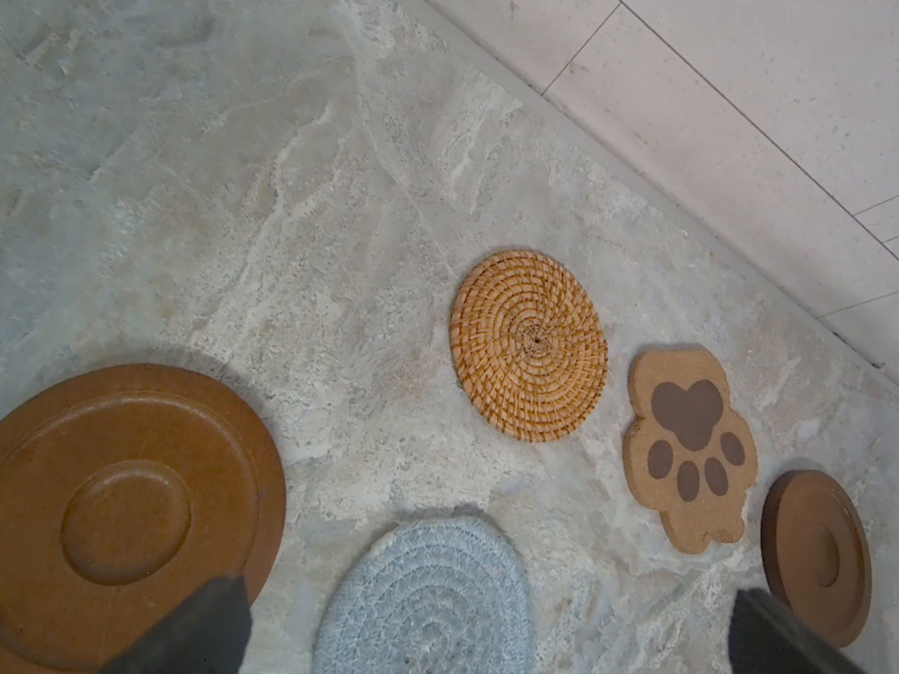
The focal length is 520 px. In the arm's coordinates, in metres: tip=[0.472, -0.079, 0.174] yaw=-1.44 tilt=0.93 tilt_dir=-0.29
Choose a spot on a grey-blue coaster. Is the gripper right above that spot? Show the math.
Grey-blue coaster: at (424, 633)
Spot straight below the gripper: (302, 553)
Offset right in the picture ~ 0.055 m
Offset up in the picture ~ -0.032 m
Picture right, in the arm's axes = (cos(yaw), sin(yaw)) = (cos(-1.44), sin(-1.44)) = (0.130, -0.991)
Picture up, in the arm's axes = (-sin(yaw), cos(yaw)) = (0.991, 0.130)
Move = offset right * picture right + offset up * picture up = 0.055 * (0.130, -0.991) + (-0.032) * (0.991, 0.130) = (-0.025, -0.059) m
Goal = tip + move = (0.472, -0.079) + (-0.025, -0.059) = (0.447, -0.138) m
Distance to move = sqrt((-0.025)**2 + (-0.059)**2) = 0.064 m
Lined up (within 0.02 m)? 0.064 >= 0.02, so no
